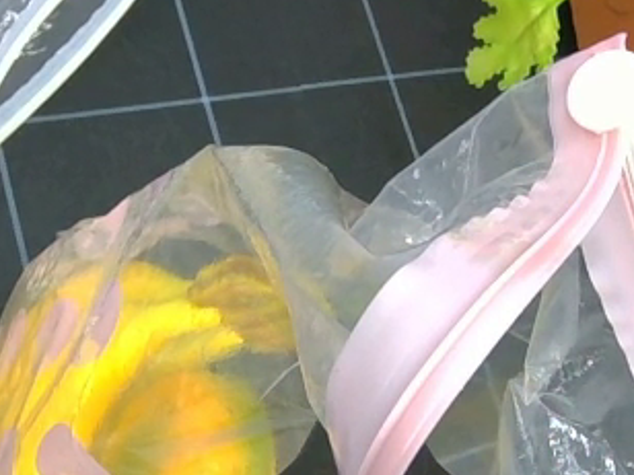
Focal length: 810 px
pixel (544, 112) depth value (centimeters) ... 15
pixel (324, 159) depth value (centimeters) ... 44
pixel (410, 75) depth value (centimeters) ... 48
